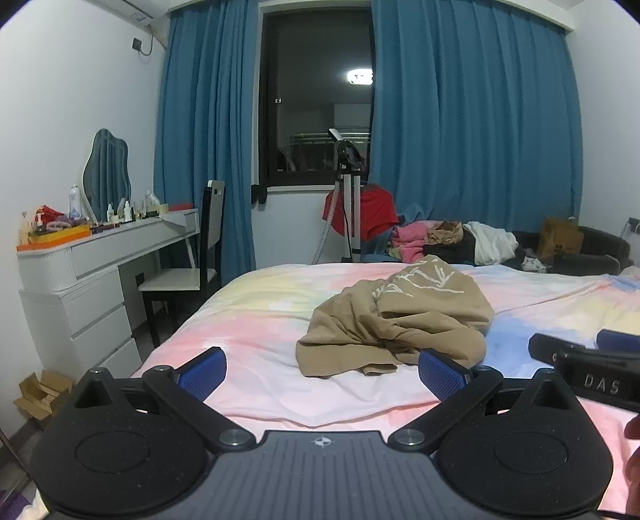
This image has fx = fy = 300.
Operator: does the point at (443, 210) sit closer to the lens than the point at (398, 357) does
Robot: No.
Operator: camera distance: the point at (499, 284) less than the point at (468, 168)?
Robot: Yes.
Operator: How far does the camera sit from the point at (107, 82)?
Robot: 1.09 m.
